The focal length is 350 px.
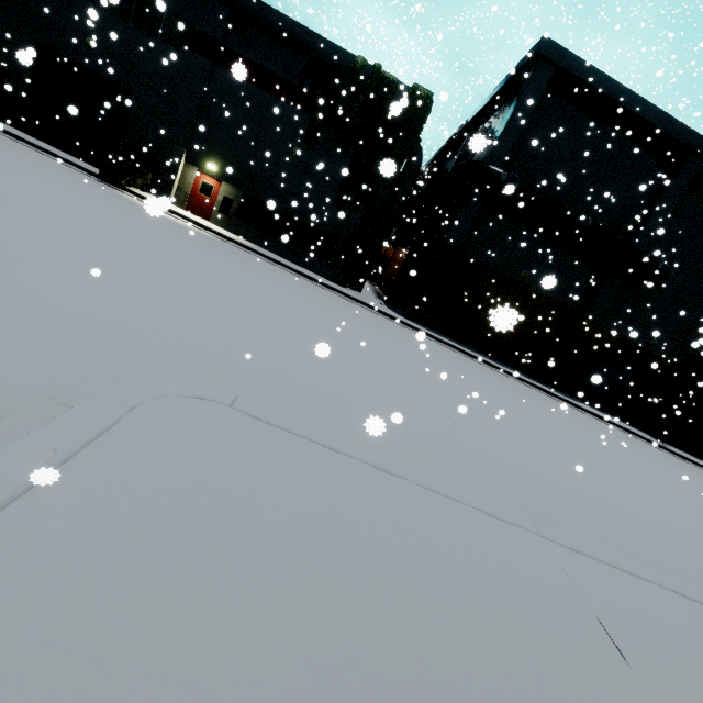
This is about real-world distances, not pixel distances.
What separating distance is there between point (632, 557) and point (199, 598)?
279 inches

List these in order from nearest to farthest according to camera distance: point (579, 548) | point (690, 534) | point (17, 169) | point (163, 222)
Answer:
point (579, 548) < point (690, 534) < point (17, 169) < point (163, 222)

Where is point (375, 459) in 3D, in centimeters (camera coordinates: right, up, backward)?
(29, -134, -435)

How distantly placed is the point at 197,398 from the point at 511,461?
653cm

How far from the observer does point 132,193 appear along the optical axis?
58.1 feet

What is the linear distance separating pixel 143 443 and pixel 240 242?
56.7 ft

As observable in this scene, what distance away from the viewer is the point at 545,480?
740cm

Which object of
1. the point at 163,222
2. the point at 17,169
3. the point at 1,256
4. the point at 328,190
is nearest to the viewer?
the point at 1,256

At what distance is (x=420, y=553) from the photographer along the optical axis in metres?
3.26

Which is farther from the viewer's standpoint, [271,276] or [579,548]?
[271,276]

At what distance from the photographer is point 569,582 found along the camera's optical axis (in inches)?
154

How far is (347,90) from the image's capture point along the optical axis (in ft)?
61.1

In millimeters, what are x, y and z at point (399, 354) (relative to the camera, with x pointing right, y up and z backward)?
(1675, -96, -12320)

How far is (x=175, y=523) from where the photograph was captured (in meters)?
2.43

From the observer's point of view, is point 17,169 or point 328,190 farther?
point 328,190

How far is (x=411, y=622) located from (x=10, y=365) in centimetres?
430

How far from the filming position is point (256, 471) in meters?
3.25

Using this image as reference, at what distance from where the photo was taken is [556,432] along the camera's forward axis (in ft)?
40.8

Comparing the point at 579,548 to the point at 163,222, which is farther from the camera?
the point at 163,222

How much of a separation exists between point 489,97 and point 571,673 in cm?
3007

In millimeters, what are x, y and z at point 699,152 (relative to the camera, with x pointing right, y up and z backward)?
(18931, 10856, -19141)

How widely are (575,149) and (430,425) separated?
21.1 m

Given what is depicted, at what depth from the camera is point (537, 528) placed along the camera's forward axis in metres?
4.70
